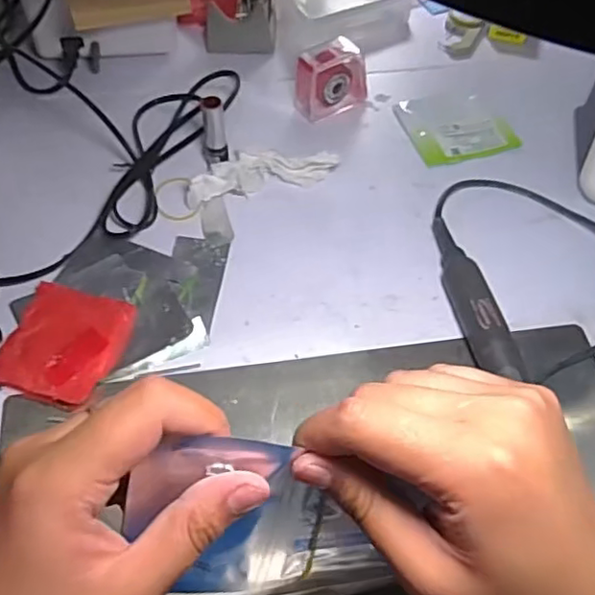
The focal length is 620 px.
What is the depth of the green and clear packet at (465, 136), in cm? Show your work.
Endpoints: (393, 106), (521, 146)
Actual size ≈ 11.8 cm
Size in pixels = √((521 - 393)² + (146 - 106)²) = 134 px
Distance from the camera = focal length × actual size / size in pixels = 620 × 11.8 / 134 = 54.6 cm
